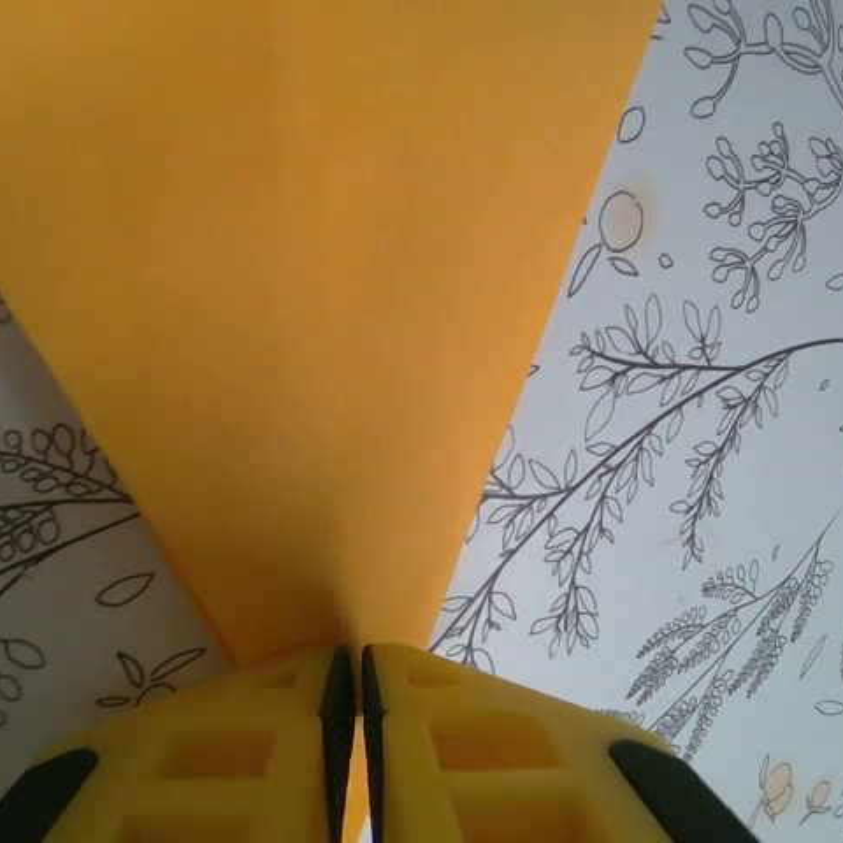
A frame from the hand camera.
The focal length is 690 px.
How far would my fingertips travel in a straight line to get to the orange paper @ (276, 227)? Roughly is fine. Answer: The orange paper is 59 mm away.
